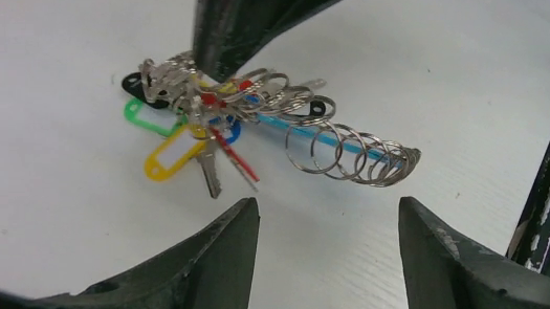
Only counting the approach direction, the silver key at pixel 206,156 is forward of the fingertip plane by 3.9 inches.
Relative to the jaws, the side-to-side position of the silver key at pixel 206,156 is 3.3 inches to the left.
